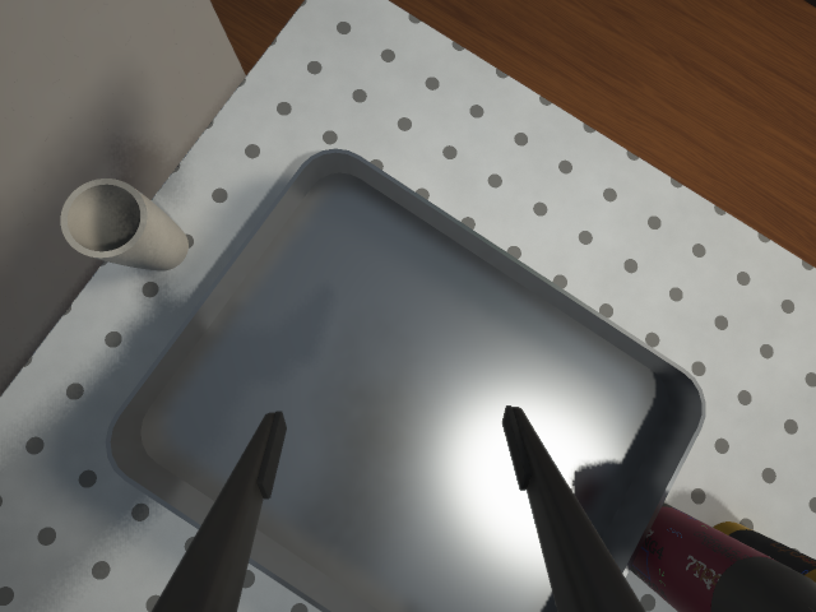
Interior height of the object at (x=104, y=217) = 6.7 cm
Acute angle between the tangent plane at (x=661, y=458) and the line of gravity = 0 deg
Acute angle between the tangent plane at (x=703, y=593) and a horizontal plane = 90 deg
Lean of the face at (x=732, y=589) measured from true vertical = 0 deg
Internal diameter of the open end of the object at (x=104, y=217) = 4.4 cm
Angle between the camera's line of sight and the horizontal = 82 deg
